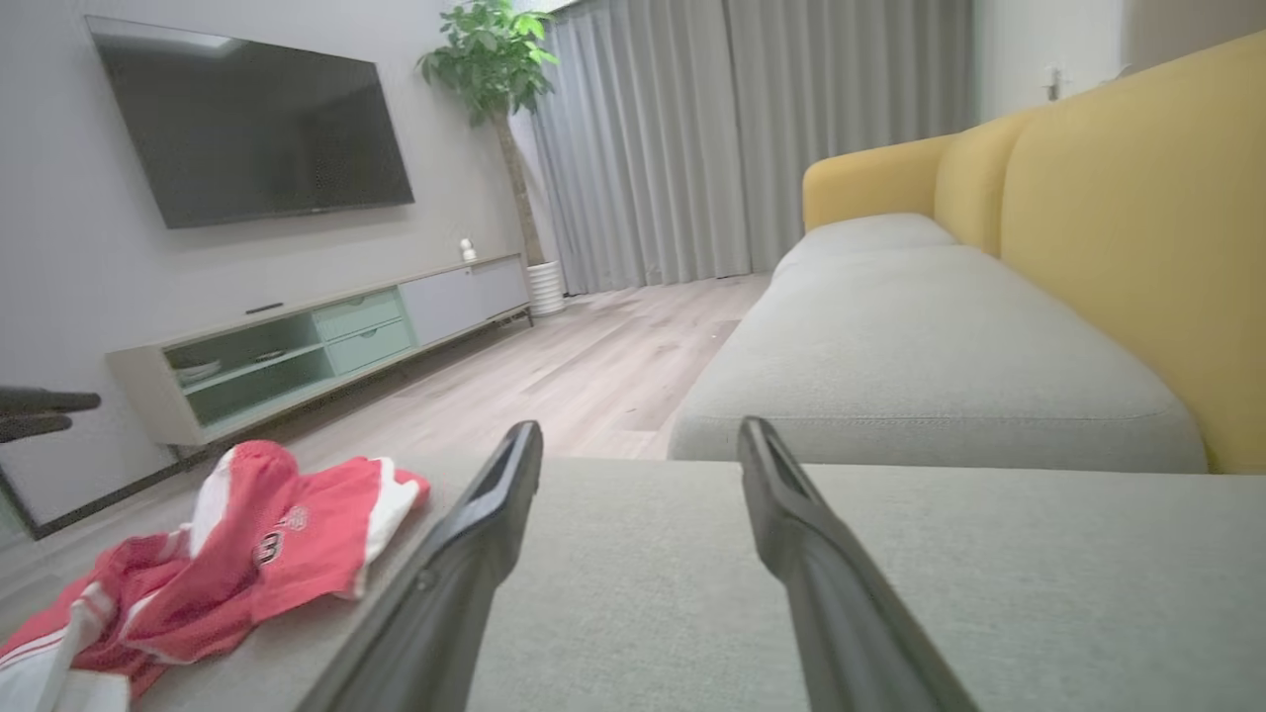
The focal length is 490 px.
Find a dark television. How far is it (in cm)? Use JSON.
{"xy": [257, 120], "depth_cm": 203.0}
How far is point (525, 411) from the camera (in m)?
1.77
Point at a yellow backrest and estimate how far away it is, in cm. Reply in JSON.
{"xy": [1135, 171], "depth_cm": 61.4}
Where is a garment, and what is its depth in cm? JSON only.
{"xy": [283, 540], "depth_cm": 34.4}
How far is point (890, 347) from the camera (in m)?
0.65
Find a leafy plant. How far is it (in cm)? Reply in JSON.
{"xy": [490, 60], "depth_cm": 301.2}
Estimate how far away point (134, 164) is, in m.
1.71
